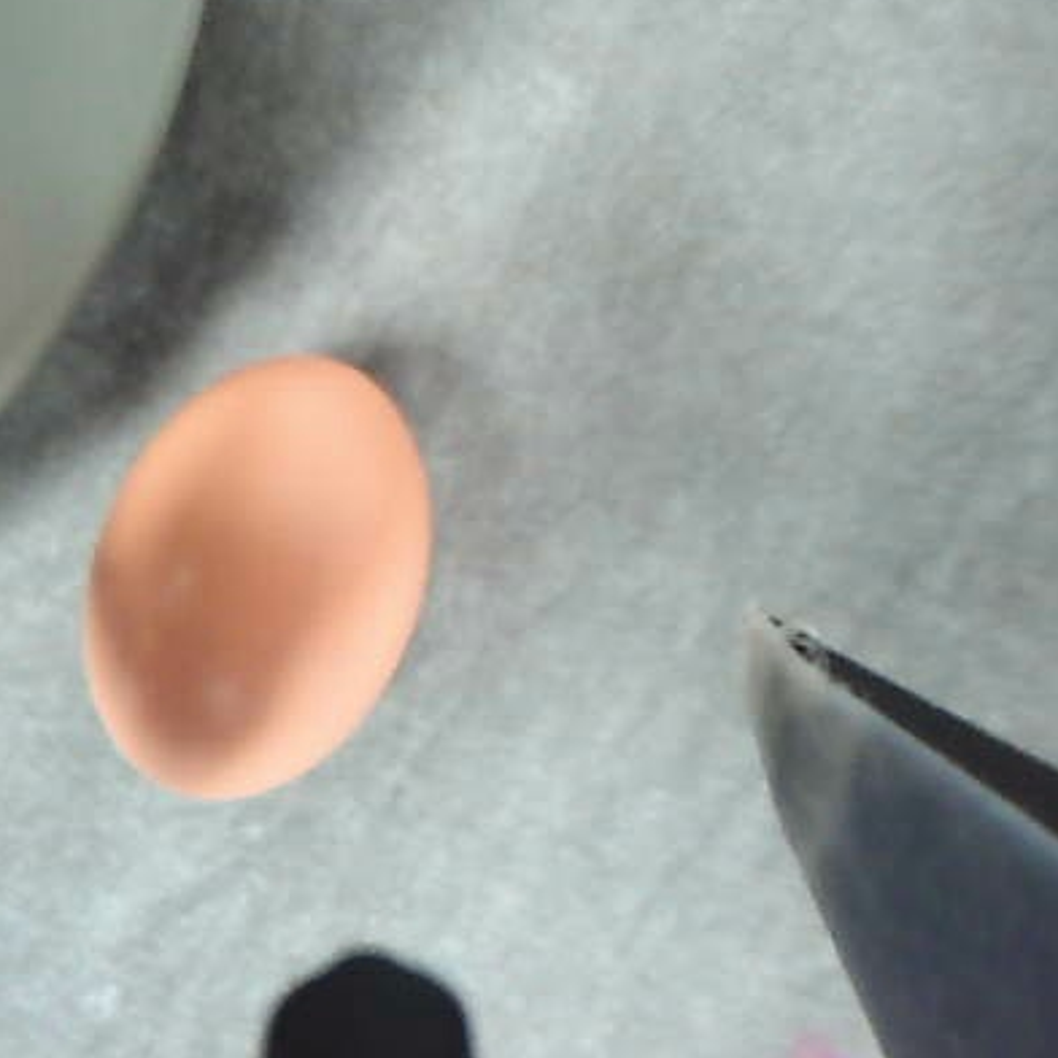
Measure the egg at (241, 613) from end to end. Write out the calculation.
Actual span ≈ 5.9 cm
Endpoints: (158, 781), (362, 373)
Span in pixels = √((362 - 158)² + (781 - 373)²) = 456 px
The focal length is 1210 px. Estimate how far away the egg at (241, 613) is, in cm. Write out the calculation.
Distance = focal length · actual span / span in pixels = 1210 · 5.9 / 456 = 15.7 cm
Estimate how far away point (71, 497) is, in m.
0.192
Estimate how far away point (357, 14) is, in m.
0.196
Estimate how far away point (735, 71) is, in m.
0.185
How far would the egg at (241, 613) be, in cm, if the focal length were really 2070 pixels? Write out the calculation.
Distance = focal length · actual span / span in pixels = 2070 · 5.9 / 456 = 26.8 cm
